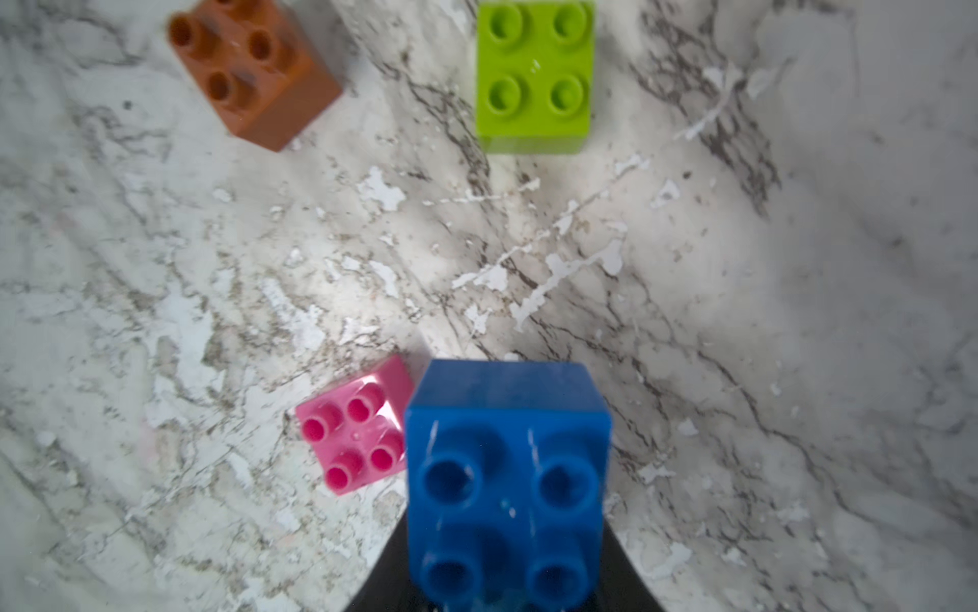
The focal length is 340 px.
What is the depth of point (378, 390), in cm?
10.9
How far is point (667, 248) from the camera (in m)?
0.115
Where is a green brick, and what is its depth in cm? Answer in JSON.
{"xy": [535, 68], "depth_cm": 9.4}
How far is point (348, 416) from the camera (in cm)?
10.5
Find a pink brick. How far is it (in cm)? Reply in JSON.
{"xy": [356, 424], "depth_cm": 10.5}
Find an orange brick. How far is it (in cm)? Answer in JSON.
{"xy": [248, 63], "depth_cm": 9.8}
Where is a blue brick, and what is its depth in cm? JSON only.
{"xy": [507, 476], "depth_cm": 6.1}
